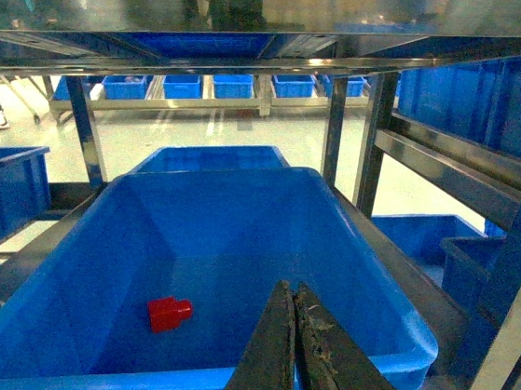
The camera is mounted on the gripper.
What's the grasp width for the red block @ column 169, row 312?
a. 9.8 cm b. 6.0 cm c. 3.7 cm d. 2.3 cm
b.
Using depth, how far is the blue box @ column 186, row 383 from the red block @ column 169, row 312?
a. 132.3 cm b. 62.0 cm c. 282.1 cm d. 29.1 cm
d.
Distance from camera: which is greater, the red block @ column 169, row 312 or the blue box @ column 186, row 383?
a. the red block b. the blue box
a.
